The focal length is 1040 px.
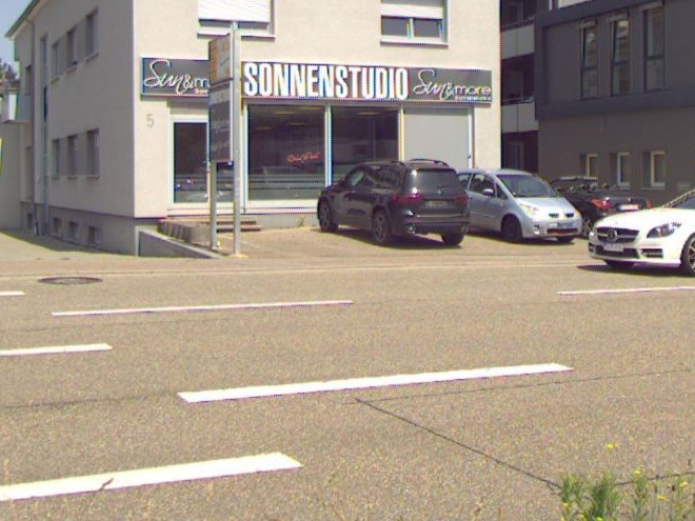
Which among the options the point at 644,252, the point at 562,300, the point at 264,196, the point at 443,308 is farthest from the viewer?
the point at 264,196

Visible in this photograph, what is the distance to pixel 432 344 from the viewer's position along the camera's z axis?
8.45 meters

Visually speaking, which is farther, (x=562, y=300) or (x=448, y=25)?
(x=448, y=25)

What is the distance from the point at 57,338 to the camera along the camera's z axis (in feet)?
26.1

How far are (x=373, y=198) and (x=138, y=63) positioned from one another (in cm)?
659

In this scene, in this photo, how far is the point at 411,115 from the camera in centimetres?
2675

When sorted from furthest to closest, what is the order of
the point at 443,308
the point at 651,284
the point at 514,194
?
the point at 514,194 > the point at 651,284 > the point at 443,308

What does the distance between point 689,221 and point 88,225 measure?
62.7ft

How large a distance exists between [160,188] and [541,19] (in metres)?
18.6

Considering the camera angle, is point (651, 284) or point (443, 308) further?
point (651, 284)

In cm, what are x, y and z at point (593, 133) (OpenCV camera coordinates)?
(813, -410, 3468)

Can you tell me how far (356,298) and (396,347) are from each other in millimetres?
2723

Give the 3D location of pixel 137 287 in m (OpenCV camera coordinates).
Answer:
(-2.28, 0.29, 11.16)

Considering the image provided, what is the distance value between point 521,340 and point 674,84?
2444 cm

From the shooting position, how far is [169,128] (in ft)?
79.2

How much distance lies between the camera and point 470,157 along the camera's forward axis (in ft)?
90.1

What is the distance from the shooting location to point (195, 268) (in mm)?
13280

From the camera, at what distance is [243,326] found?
29.1ft

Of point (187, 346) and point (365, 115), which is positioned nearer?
point (187, 346)

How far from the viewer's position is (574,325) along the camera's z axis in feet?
30.9

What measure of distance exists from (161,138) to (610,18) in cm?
1719

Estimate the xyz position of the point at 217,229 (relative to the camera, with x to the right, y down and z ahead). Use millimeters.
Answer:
(-2751, -628, 21720)

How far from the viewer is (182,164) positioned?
28397 millimetres
